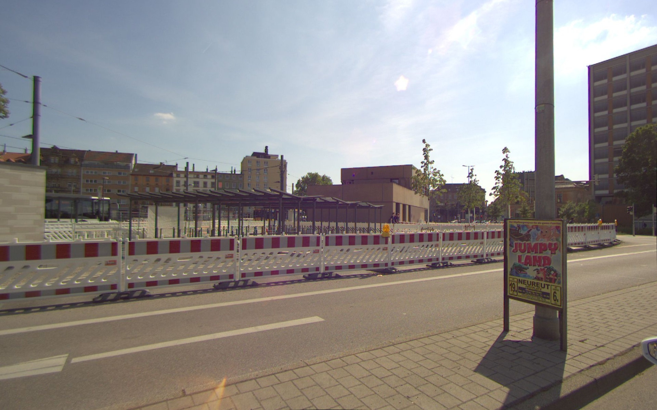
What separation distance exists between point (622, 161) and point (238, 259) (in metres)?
66.1

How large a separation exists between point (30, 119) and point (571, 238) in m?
24.5

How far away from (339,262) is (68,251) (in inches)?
227

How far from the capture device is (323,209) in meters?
34.1

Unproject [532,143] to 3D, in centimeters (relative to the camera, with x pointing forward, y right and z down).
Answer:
(375, 224, -68)

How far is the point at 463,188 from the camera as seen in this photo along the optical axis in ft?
91.9

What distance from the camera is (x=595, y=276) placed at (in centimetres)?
789

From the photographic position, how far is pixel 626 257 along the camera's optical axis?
11.6 meters

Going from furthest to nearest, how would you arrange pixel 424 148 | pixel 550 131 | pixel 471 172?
pixel 471 172 > pixel 424 148 > pixel 550 131

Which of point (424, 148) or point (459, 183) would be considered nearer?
point (424, 148)

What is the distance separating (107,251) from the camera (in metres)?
6.24

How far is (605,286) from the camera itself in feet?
19.7

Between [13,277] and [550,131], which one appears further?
[13,277]

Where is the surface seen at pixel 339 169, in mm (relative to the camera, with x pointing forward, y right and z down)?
(43310, 1063, -4695)

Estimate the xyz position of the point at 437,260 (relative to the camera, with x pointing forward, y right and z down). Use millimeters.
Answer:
(10645, 3362, 1614)

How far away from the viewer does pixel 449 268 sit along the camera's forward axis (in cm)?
936

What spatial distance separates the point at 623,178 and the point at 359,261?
69442 millimetres

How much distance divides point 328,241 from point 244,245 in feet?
7.29

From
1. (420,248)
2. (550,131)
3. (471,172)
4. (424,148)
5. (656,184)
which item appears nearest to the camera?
(550,131)

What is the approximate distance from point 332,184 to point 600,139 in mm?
79906

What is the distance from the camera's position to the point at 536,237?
3.57m

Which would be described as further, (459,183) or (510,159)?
(459,183)

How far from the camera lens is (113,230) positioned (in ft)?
57.4
